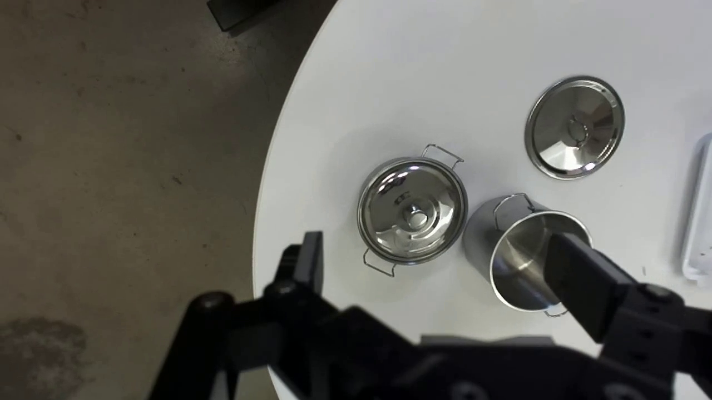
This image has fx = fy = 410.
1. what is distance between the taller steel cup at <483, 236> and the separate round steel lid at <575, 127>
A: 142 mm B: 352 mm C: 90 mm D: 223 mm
A: 142 mm
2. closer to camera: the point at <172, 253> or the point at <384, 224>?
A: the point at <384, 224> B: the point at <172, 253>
A: the point at <384, 224>
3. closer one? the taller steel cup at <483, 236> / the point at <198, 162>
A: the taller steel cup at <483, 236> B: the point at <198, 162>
A: the taller steel cup at <483, 236>
